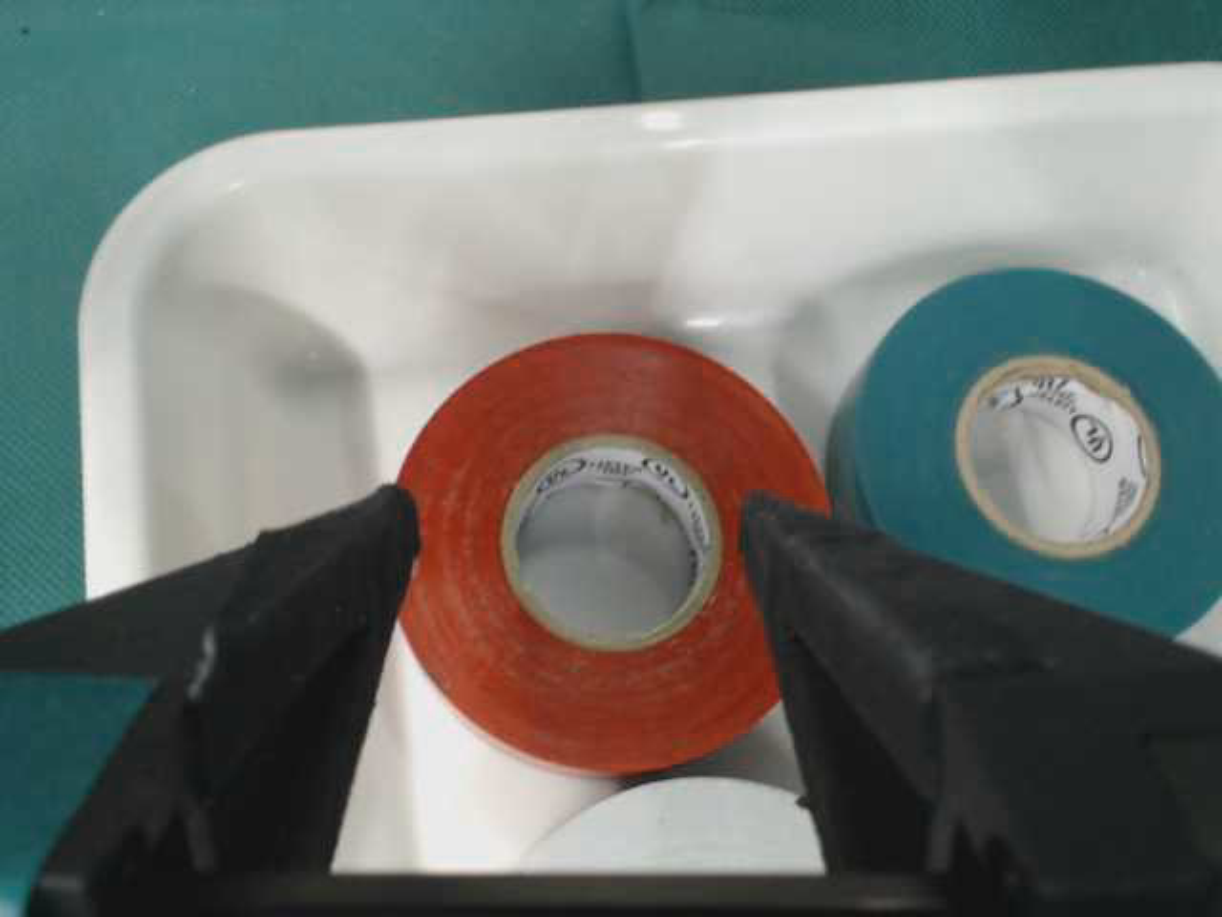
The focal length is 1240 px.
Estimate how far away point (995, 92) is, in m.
0.208
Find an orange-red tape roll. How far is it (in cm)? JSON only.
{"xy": [608, 543], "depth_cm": 22.1}
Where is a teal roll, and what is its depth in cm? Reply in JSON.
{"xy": [1032, 449], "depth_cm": 23.3}
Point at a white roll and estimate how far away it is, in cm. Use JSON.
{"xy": [669, 833], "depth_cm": 18.8}
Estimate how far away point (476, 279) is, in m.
0.219
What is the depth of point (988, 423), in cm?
23.2
